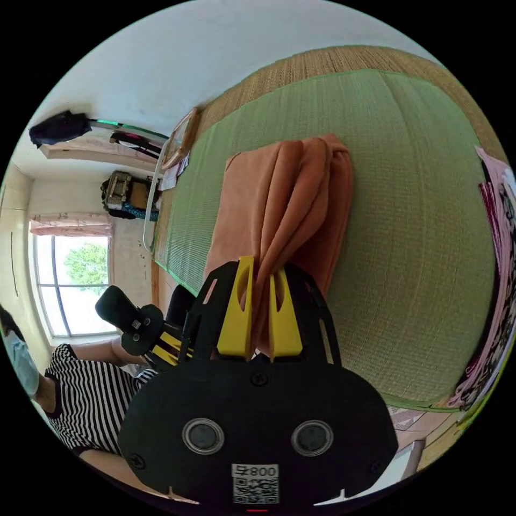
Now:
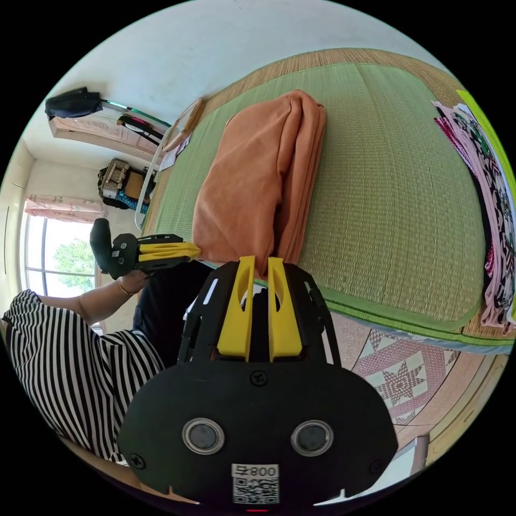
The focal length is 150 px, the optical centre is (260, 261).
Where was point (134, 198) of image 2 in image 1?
[140, 208]
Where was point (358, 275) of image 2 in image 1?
[355, 367]
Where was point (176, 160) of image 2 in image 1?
[177, 182]
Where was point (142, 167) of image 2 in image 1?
[145, 176]
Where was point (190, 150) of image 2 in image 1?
[190, 173]
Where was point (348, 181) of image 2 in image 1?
[367, 280]
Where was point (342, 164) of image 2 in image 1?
[364, 254]
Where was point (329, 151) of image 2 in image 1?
[352, 231]
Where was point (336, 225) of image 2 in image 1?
[345, 325]
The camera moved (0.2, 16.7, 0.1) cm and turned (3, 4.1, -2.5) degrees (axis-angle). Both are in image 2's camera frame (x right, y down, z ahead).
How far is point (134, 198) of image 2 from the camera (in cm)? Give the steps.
Match in image 1: (140, 208)
Lens distortion: too large to triangulate
Depth by eye ~ 170.0 cm
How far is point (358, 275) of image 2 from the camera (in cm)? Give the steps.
Match in image 1: (355, 367)
Lens distortion: too large to triangulate
Depth by eye ~ 17.5 cm
